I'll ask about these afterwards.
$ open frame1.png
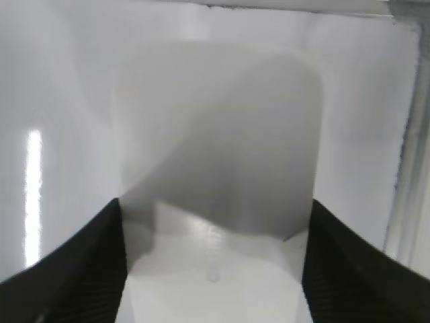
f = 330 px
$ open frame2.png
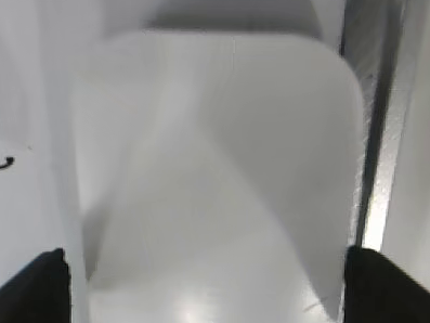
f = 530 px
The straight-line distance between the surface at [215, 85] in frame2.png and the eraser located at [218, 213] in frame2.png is 3.0 centimetres.
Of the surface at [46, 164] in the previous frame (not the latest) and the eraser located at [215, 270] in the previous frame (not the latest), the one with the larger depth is the surface at [46, 164] in the previous frame (not the latest).
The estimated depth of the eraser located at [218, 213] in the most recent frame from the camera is 12.4 centimetres.
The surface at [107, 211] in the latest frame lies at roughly 12.6 centimetres from the camera.
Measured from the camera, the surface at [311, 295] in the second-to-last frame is 10.2 centimetres away.
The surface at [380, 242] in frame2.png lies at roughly 16.2 centimetres from the camera.
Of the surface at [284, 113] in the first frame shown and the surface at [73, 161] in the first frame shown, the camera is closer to the surface at [284, 113] in the first frame shown.
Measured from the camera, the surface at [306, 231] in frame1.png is 10.3 centimetres away.
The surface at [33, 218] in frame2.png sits 16.4 centimetres from the camera.
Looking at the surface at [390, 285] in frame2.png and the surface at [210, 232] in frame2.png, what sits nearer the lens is the surface at [390, 285] in frame2.png.
